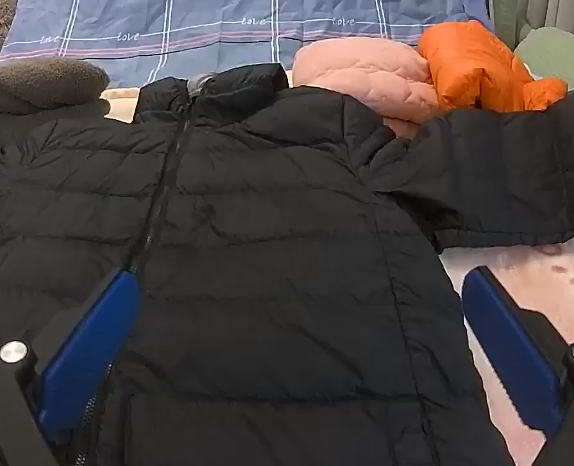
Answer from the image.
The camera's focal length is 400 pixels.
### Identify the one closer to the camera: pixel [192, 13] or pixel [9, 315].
In the depth comparison of pixel [192, 13] and pixel [9, 315], the closer one is pixel [9, 315].

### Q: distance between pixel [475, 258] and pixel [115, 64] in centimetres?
Pixel [475, 258] and pixel [115, 64] are 96.8 centimeters apart.

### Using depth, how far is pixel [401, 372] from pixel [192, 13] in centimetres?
Measured point to point, pixel [401, 372] and pixel [192, 13] are 103.0 centimeters apart.

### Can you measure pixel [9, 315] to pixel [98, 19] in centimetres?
Between pixel [9, 315] and pixel [98, 19], the distance is 99.4 centimeters.

